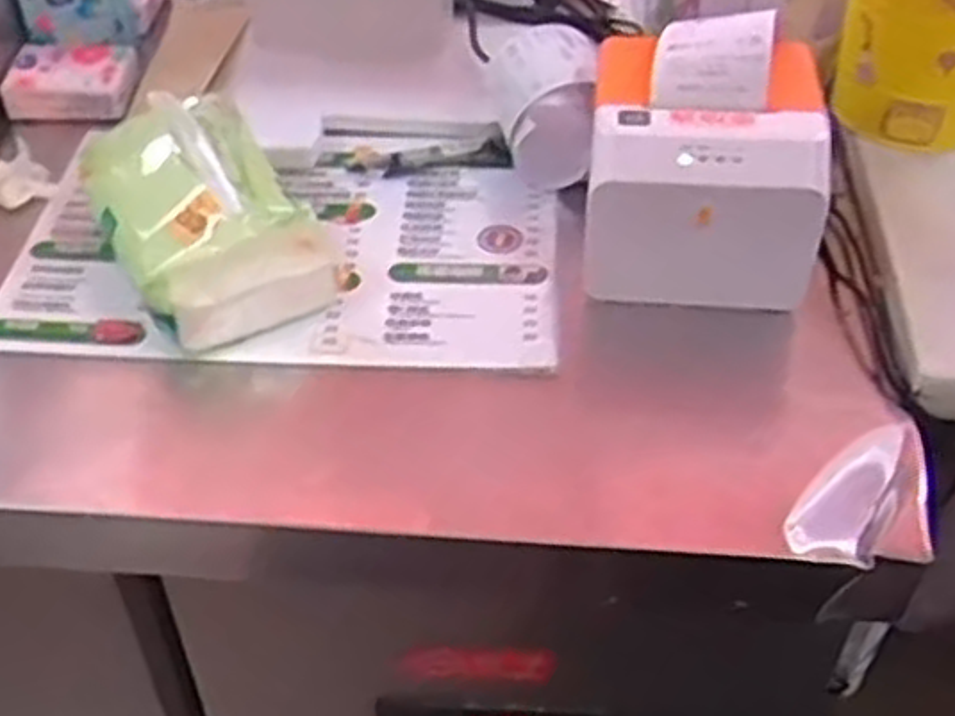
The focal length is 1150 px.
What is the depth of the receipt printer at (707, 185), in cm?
58.1
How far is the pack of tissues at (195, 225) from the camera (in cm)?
59.4
